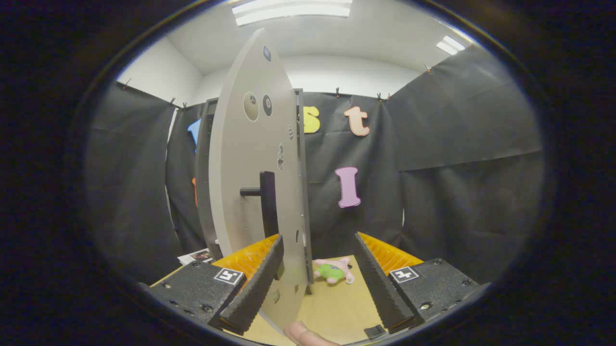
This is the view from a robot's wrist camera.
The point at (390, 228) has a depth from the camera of 38.5 inches.
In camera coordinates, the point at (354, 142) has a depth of 41.4 inches.
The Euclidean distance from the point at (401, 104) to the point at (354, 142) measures 21.0 inches.
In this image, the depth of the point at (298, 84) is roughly 47.0 inches.
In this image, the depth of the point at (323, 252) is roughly 38.6 inches.
